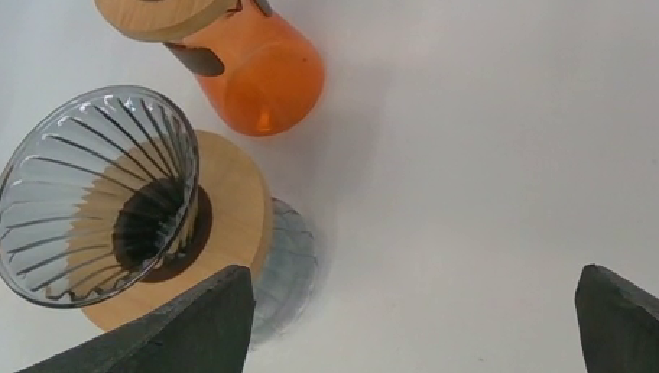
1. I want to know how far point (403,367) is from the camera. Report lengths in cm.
38 centimeters, roughly.
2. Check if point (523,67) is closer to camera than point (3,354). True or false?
True
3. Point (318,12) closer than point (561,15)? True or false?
False
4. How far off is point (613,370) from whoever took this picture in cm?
I'd estimate 11 centimeters.
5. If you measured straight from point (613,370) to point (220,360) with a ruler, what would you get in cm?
roughly 8 centimeters
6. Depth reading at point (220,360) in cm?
13 centimeters or so.
